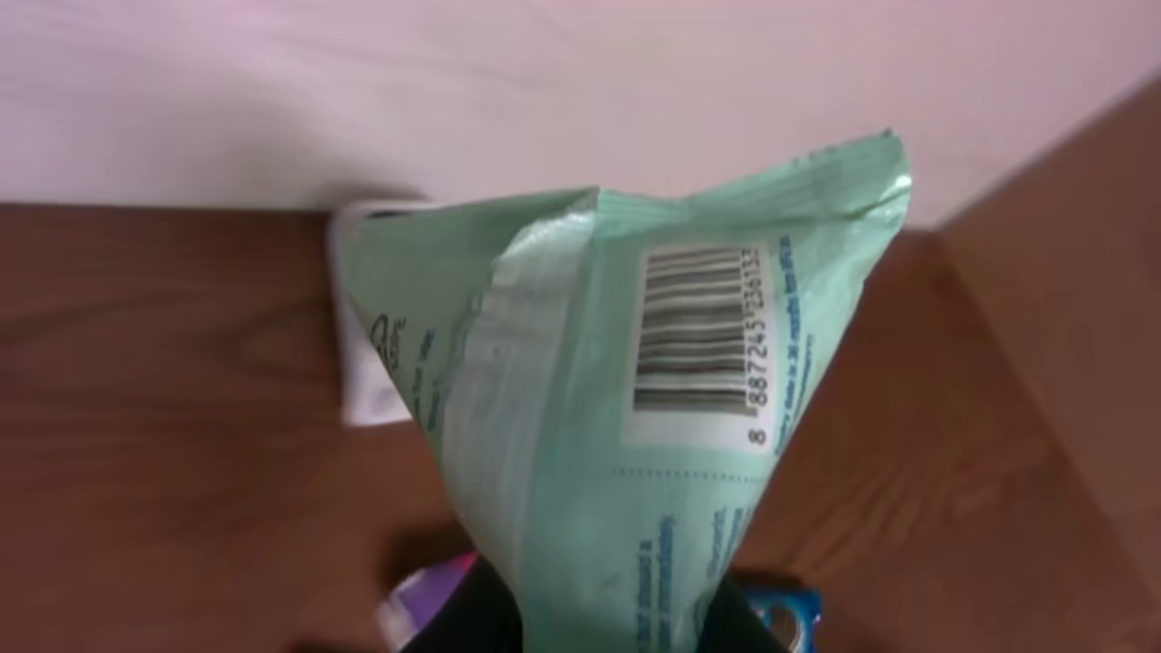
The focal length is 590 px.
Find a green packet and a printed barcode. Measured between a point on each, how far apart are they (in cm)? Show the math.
Green packet: pixel (606, 325), depth: about 7.5 cm
Printed barcode: pixel (699, 345), depth: about 7.1 cm
Offset in the image plane: about 1.1 cm
Depth offset = 7.5 - 7.1 = 0.4 cm
Distance = sqrt(offset in the image plane^2 + depth offset^2) = sqrt(1.1^2 + 0.4^2) = 1.2 cm
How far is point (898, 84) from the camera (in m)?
0.492
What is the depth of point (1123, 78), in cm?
59.4
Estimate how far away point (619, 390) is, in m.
0.070
